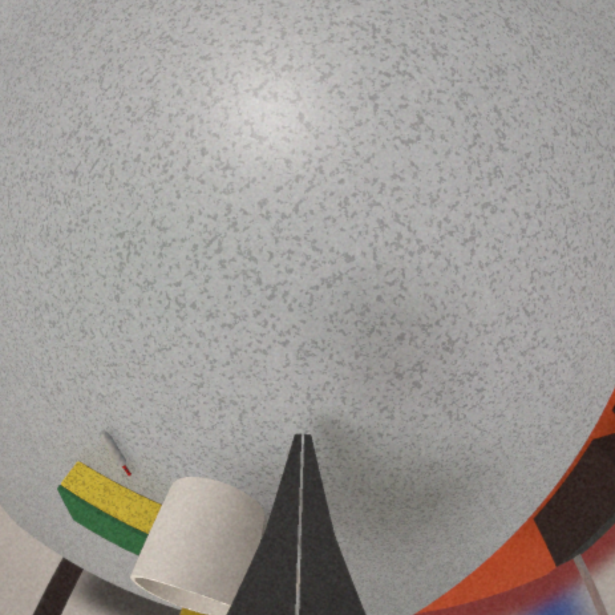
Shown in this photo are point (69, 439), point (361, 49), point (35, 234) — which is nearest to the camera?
point (361, 49)

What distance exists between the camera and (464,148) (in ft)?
0.333

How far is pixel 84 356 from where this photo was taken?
146mm

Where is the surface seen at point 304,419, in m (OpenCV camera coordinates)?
(-0.002, 0.059, 0.148)

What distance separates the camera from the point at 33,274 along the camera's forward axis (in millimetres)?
130

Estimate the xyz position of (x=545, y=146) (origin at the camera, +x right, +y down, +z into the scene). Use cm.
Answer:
(11.6, -8.1, 9.5)

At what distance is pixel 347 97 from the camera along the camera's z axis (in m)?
0.099

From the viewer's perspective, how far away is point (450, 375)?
0.446 feet

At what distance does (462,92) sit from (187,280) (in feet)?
0.502

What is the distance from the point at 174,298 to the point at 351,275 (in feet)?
0.272

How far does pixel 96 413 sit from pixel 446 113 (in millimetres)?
271

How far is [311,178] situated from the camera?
0.111 m

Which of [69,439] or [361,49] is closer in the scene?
[361,49]

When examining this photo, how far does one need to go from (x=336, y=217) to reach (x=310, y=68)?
68 millimetres

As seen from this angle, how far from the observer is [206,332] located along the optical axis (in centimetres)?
13.5

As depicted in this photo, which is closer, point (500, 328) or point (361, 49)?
point (361, 49)

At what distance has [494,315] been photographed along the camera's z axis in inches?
4.90

